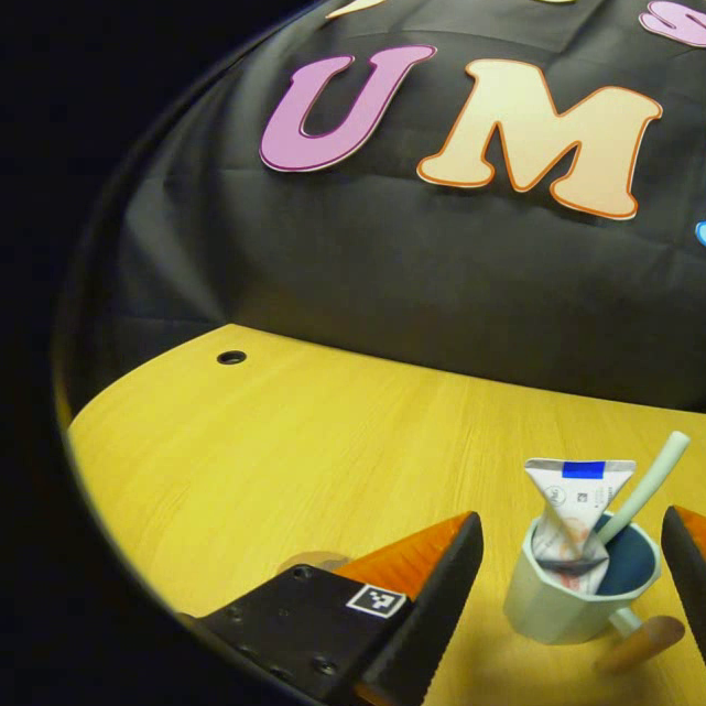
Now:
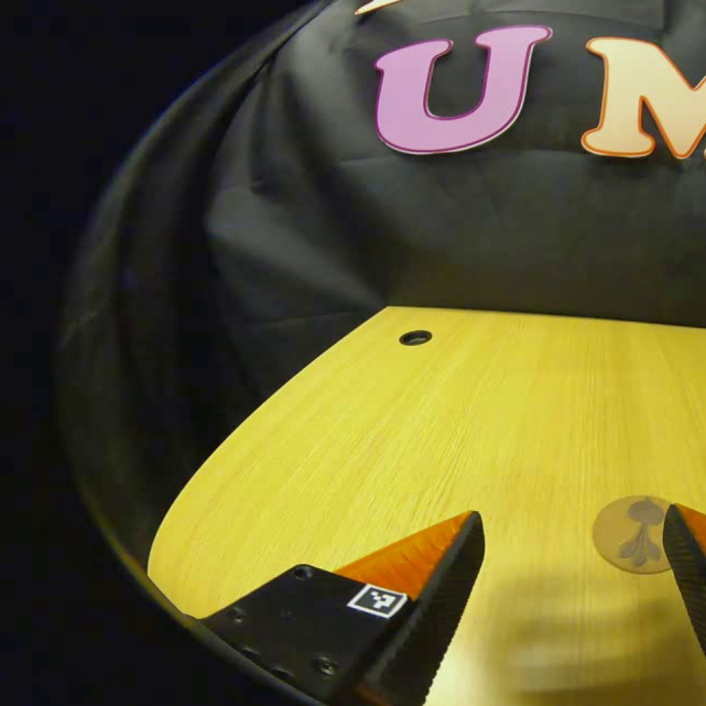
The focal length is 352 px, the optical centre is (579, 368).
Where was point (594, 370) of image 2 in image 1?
[365, 418]
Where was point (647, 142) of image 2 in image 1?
[486, 171]
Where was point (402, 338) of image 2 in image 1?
[220, 356]
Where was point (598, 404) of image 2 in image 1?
[345, 456]
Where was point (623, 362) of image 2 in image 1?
[404, 414]
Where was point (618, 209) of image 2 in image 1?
[441, 244]
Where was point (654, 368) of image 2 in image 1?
[436, 424]
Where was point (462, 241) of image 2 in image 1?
[293, 266]
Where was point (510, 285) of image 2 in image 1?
[328, 318]
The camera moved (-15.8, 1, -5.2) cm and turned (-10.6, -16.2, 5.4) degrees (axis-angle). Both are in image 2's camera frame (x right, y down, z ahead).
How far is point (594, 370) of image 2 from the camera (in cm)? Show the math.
Same point in image 1: (365, 418)
Lens distortion: too large to triangulate
Depth ≈ 47.6 cm
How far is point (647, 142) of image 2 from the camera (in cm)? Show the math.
Same point in image 1: (486, 171)
Lens distortion: too large to triangulate
Depth ≈ 44.6 cm
